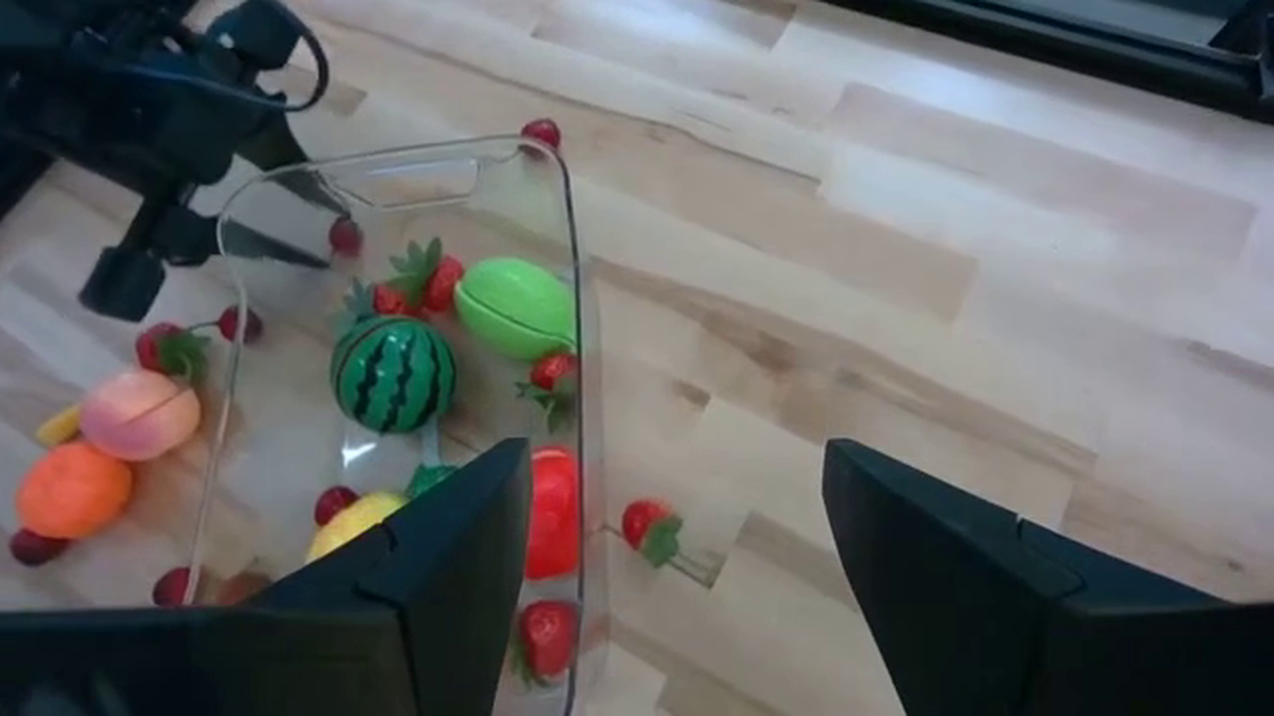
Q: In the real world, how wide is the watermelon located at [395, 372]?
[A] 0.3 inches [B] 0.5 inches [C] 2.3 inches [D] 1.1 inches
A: [C] 2.3 inches
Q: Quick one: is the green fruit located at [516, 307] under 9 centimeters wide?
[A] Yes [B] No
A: [A] Yes
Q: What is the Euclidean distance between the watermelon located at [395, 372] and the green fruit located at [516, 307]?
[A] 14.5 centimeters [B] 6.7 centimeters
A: [B] 6.7 centimeters
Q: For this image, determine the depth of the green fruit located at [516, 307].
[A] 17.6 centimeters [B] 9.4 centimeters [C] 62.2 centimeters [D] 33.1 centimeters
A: [D] 33.1 centimeters
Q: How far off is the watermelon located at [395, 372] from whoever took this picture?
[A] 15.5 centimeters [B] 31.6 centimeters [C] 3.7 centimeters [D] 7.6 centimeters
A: [B] 31.6 centimeters
